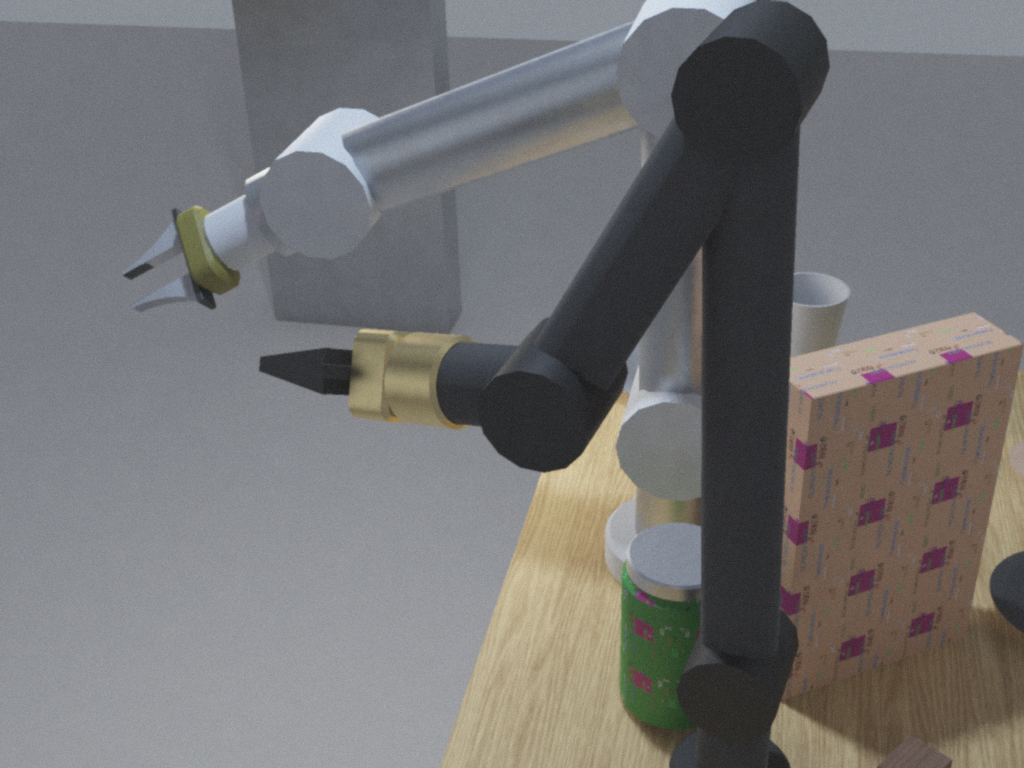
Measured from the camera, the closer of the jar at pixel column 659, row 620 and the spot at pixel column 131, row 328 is the jar at pixel column 659, row 620.
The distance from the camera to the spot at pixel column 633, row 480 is 1101 millimeters.
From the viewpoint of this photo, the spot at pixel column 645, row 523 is 1153 millimeters away.
